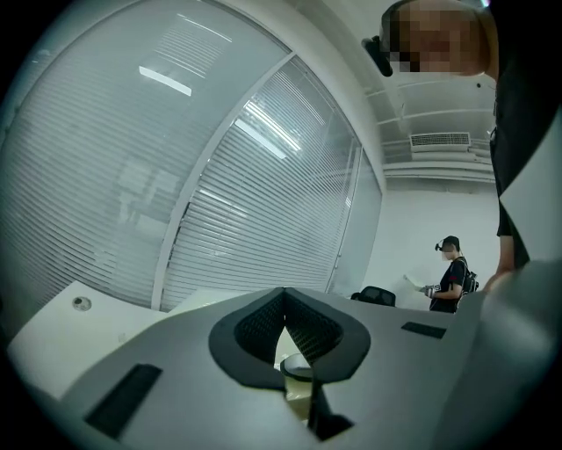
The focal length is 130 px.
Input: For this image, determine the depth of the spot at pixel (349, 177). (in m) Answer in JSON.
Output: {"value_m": 1.025}
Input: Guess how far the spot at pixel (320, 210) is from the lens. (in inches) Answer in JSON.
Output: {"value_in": 32.2}
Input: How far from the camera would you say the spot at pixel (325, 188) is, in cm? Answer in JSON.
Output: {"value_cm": 82.5}
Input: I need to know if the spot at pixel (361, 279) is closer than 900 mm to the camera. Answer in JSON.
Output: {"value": false}
